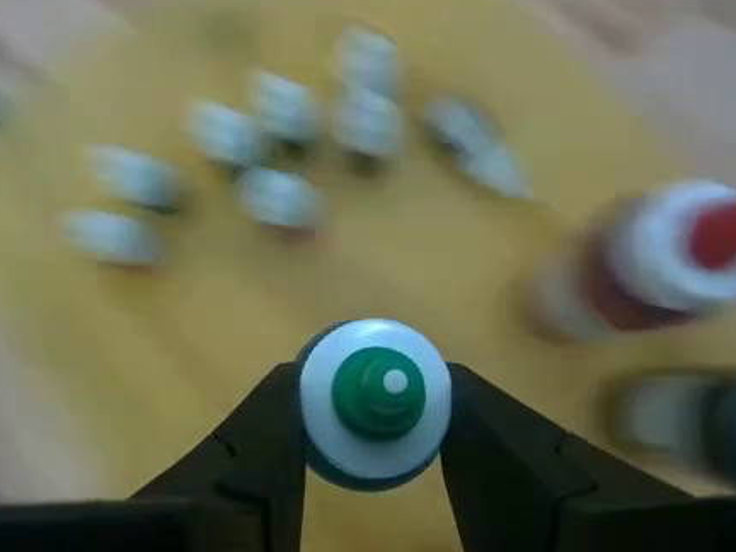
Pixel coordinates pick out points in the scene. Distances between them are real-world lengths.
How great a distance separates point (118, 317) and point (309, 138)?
0.111m

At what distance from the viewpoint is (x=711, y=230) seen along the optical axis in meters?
0.134

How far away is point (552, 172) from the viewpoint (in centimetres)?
23.3

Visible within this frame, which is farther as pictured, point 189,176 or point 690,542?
point 189,176

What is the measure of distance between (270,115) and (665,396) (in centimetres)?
16.2

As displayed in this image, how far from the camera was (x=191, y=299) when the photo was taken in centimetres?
22.6

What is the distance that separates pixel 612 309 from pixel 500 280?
0.215 ft

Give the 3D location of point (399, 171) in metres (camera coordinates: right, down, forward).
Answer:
(0.013, -0.043, 0.234)

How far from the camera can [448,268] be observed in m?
0.227

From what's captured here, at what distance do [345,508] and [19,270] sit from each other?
0.172m

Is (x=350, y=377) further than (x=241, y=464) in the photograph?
Yes

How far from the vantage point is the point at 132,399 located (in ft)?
0.719

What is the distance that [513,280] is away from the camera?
0.226m

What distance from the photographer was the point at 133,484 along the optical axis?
214 mm

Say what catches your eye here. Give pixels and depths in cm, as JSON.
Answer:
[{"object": "green-capped food coloring bottle", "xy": [370, 402], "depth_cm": 8.9}]

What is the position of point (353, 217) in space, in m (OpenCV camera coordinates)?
(-0.006, -0.024, 0.231)

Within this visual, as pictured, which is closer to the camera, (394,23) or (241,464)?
(241,464)

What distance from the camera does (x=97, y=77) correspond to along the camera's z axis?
0.798 ft
